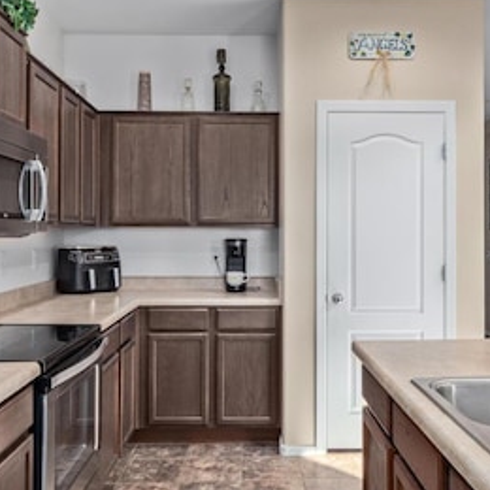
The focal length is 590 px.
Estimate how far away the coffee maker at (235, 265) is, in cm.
413.7
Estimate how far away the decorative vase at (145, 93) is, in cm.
411.3
